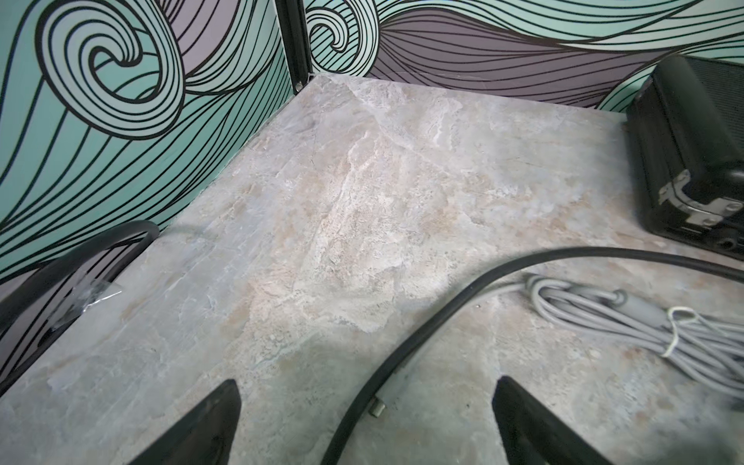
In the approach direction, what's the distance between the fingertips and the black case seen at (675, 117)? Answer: roughly 173 mm
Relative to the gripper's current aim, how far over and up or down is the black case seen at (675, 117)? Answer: 256 mm right, 74 mm up
